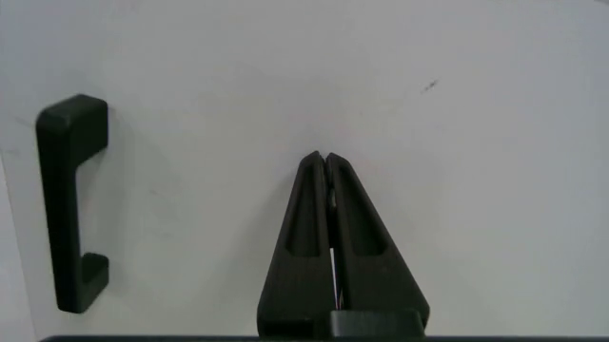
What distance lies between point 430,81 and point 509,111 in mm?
40

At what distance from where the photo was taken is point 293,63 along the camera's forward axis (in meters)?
0.13

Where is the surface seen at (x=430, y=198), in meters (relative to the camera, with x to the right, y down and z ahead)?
(0.062, 0.013, 0.153)

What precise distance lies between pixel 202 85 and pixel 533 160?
6.15 inches

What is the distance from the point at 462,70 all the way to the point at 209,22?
108 mm

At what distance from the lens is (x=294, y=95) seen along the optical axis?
0.14 m

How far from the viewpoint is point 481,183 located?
15.0 cm

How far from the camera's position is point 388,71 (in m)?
0.13

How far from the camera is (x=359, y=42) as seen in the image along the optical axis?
0.13 meters

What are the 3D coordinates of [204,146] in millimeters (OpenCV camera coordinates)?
(-47, -12, 146)

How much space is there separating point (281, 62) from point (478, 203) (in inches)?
4.58

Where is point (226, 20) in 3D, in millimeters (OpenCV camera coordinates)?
(-32, -62, 127)

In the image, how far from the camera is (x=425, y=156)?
0.480 ft

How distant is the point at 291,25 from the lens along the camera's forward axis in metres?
0.13

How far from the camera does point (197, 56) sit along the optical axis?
0.435ft

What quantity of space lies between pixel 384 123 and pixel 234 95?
68mm

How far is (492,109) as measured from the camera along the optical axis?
13.9cm

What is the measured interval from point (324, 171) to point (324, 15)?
6.3cm
